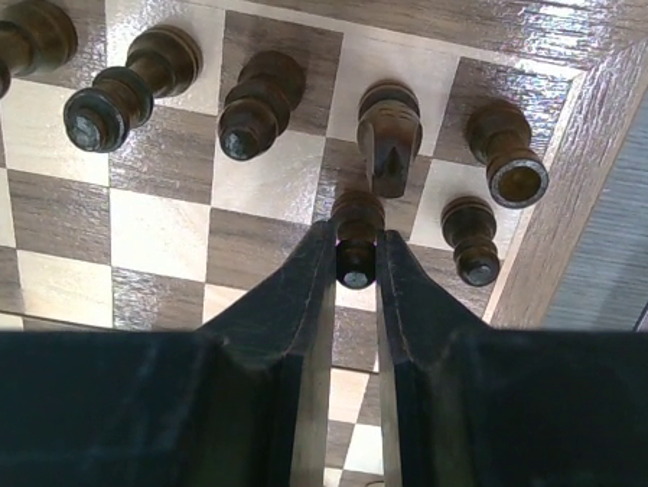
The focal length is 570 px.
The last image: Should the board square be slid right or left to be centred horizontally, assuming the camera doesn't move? right
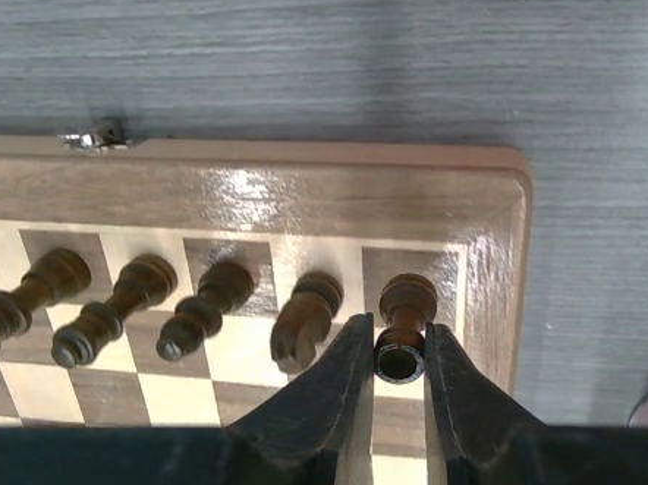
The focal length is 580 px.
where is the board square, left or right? left
